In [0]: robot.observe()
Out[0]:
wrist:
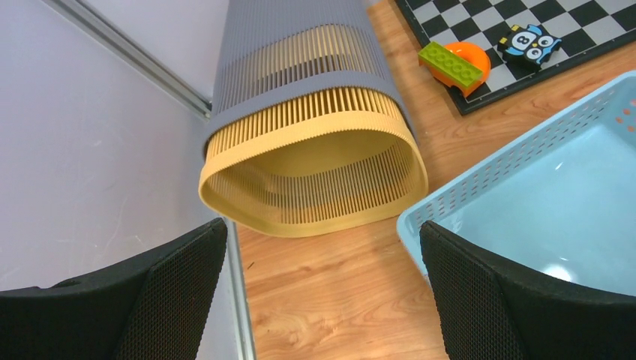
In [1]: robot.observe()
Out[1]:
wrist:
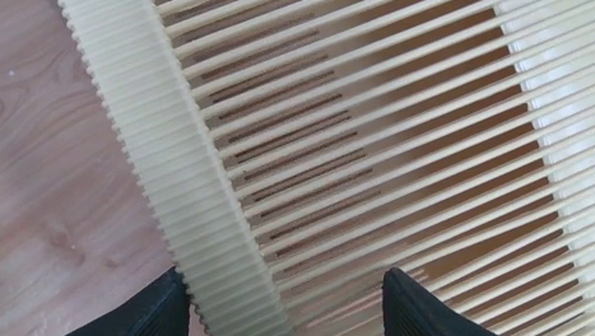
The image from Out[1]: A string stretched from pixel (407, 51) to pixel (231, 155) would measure 0.054 m.
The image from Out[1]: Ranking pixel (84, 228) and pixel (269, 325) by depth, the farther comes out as pixel (84, 228).
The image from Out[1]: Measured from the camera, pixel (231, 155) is 0.137 m away.
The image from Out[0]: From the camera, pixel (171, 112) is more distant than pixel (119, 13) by 0.101 m.
